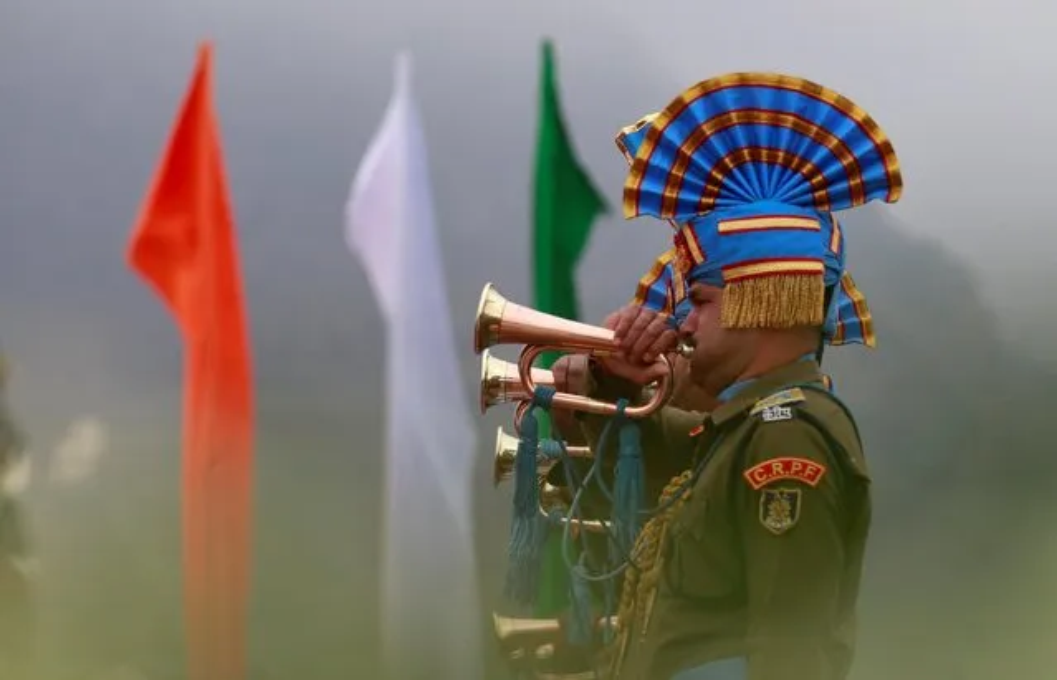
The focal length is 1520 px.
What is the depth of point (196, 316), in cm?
270.2
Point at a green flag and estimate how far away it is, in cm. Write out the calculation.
Position in the image: (558, 263)
Opposite edges: (548, 40), (548, 616)
Span in pixels = 616 - 40 = 576 px
Physical span: about 100.7 cm
Distance from the camera = focal length * physical span / span in pixels = 1520 * 100.7 / 576 = 265.7 cm
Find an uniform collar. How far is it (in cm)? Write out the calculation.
Position in the image: (765, 387)
Opposite edges: (712, 412), (817, 363)
Span in pixels = sqrt((817 - 712)^2 + (412 - 363)^2) = 116 px
Physical span: about 15.0 cm
Distance from the camera = focal length * physical span / span in pixels = 1520 * 15.0 / 116 = 196.6 cm
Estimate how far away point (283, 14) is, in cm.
260.2
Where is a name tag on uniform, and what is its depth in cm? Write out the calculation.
Position in the image: (784, 472)
Opposite edges: (745, 475), (824, 469)
Span in pixels = sqrt((824 - 745)^2 + (475 - 469)^2) = 79 px
Physical span: about 9.7 cm
Distance from the camera = focal length * physical span / span in pixels = 1520 * 9.7 / 79 = 186.6 cm
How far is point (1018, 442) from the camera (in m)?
2.38
